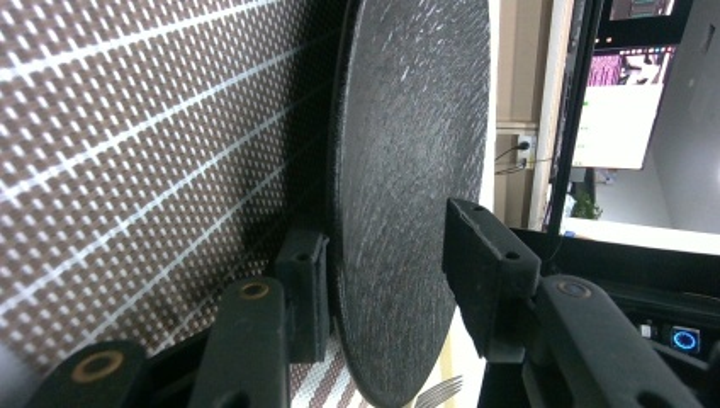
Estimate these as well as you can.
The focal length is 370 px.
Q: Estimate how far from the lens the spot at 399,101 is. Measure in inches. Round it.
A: 6 in.
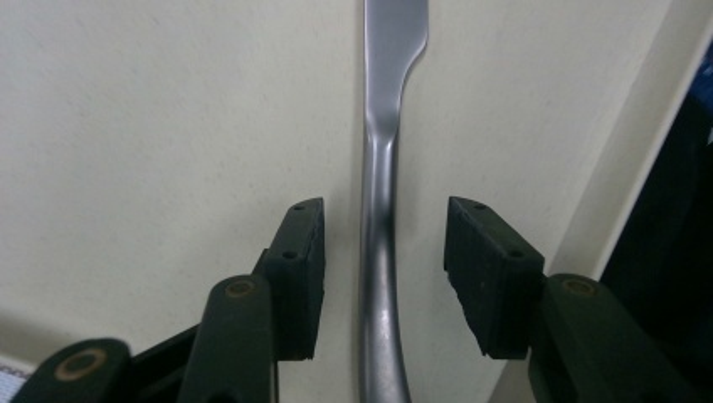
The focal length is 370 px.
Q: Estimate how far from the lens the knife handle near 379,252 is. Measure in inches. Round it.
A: 5 in.
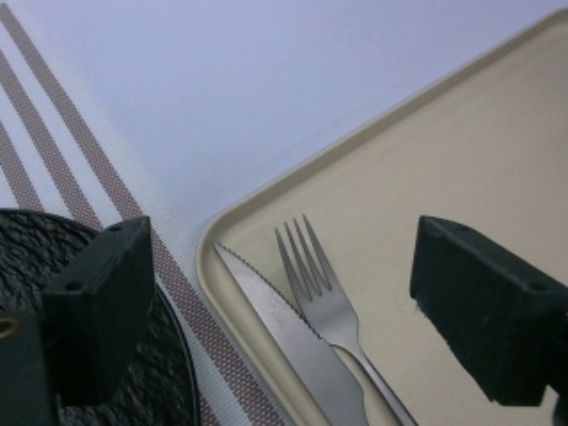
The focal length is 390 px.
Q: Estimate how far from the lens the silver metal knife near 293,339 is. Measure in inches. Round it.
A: 7 in.
